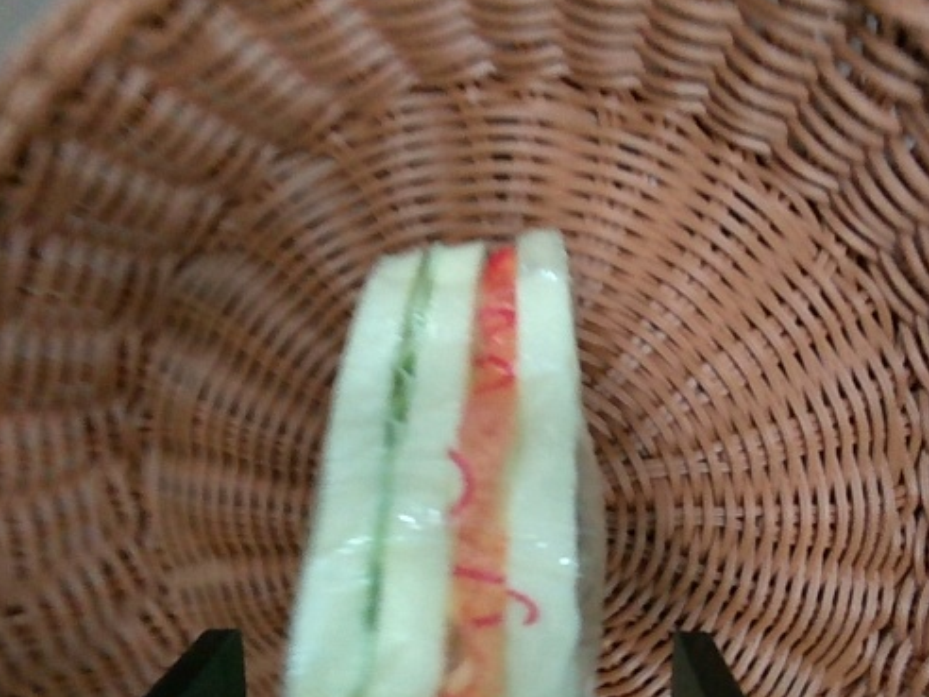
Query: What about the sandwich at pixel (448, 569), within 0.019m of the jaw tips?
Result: no
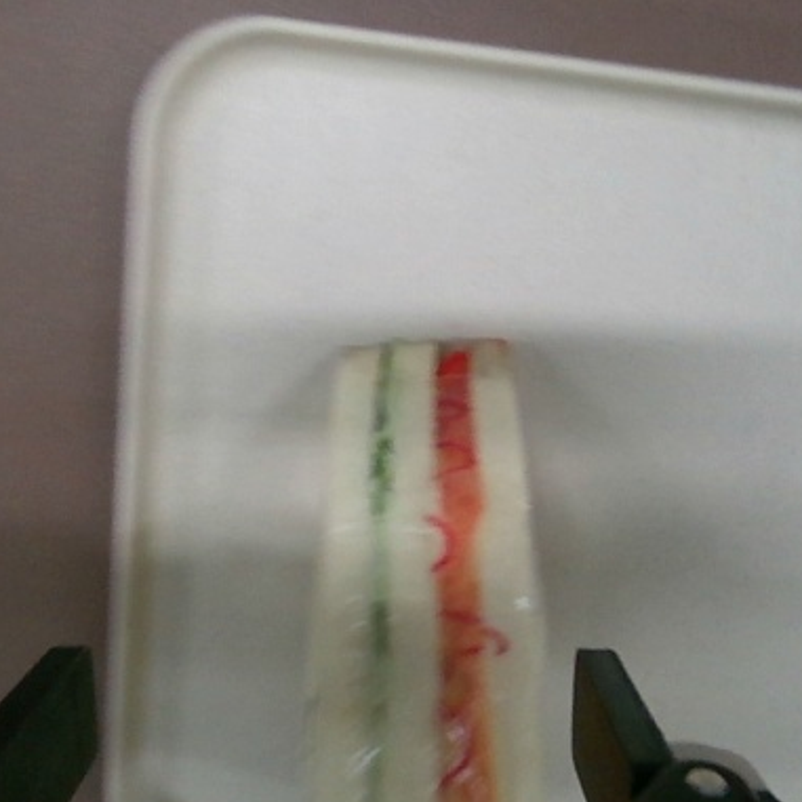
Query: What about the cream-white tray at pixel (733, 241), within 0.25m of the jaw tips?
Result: yes
